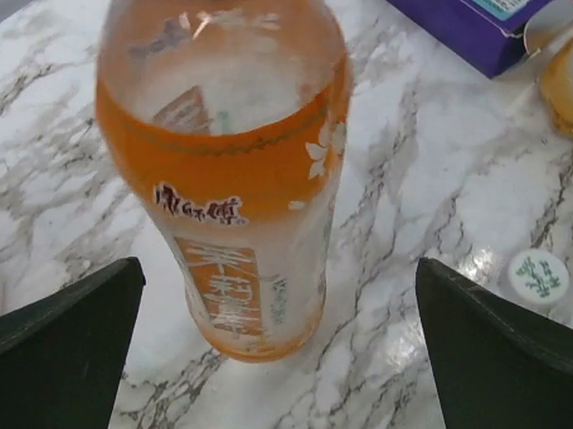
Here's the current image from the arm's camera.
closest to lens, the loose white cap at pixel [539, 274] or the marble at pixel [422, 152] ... the loose white cap
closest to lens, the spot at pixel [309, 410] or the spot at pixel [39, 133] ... the spot at pixel [309, 410]
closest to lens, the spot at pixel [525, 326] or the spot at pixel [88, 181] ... the spot at pixel [525, 326]
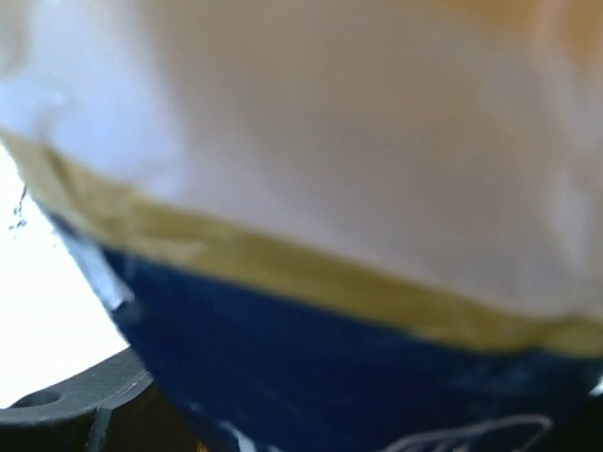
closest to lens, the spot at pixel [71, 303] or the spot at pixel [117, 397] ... the spot at pixel [117, 397]
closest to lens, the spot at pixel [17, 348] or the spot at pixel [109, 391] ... the spot at pixel [109, 391]
